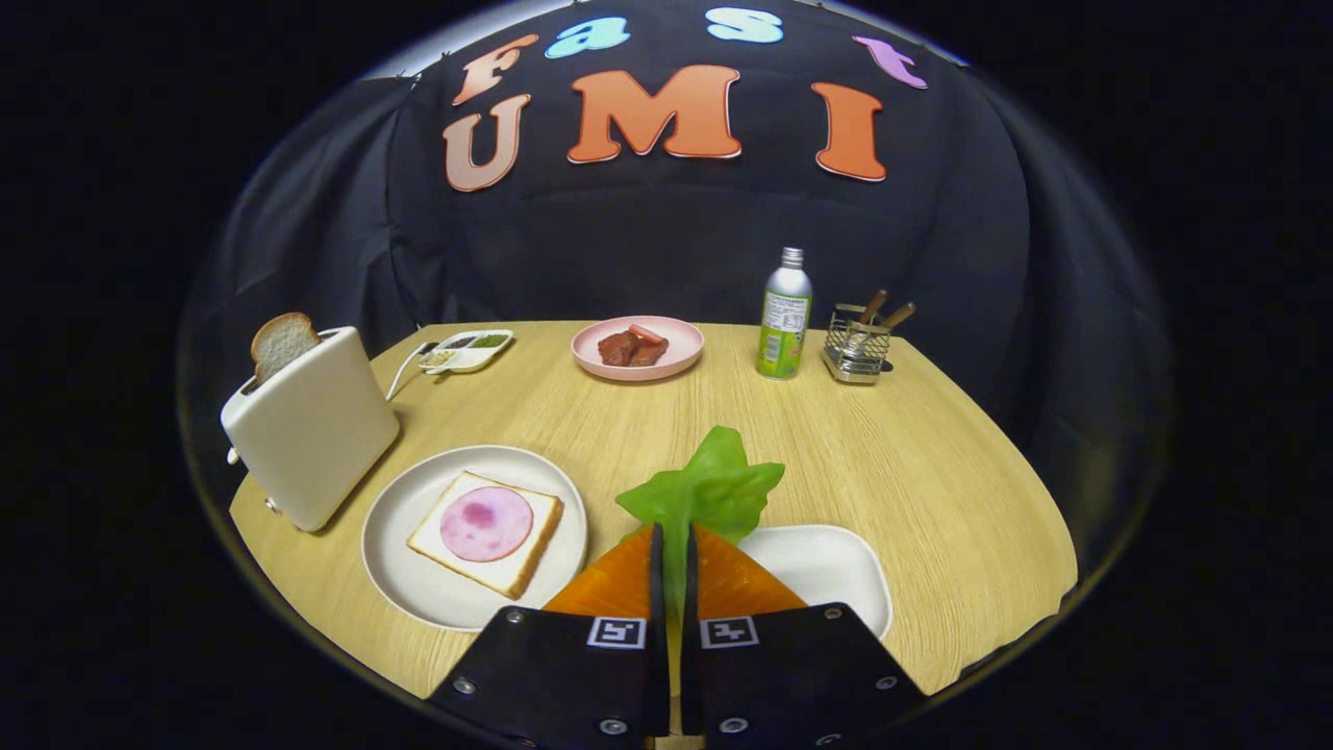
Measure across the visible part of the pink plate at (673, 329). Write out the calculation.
Real size: about 21.5 cm
Edges: (572, 348), (701, 348)
Size in pixels = 701 - 572 = 129 px
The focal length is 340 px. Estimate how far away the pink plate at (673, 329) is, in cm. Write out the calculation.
Depth = focal length * real size / size in pixels = 340 * 21.5 / 129 = 56.7 cm
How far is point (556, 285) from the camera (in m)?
0.792
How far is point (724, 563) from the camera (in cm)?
10.4
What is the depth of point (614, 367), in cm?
45.8
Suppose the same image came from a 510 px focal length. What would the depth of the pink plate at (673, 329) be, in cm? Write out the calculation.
Depth = focal length * real size / size in pixels = 510 * 21.5 / 129 = 85.0 cm
